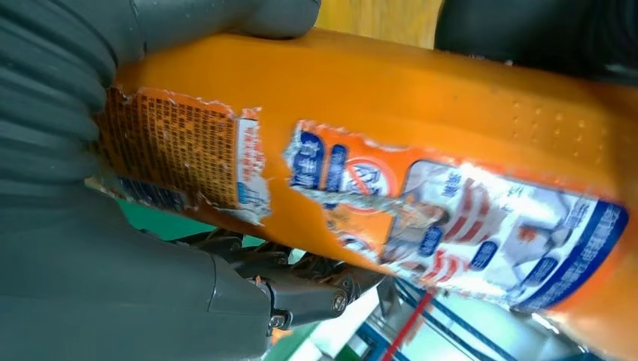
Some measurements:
- Camera distance of the point at [223, 63]? [meters]
- Approx. 0.101 metres.
- Is the camera more than 0.2 metres away from the point at [527, 165]?
- No.
- Find the distance between the point at [517, 157] and the camera. [meters]
- Approx. 0.089 metres.
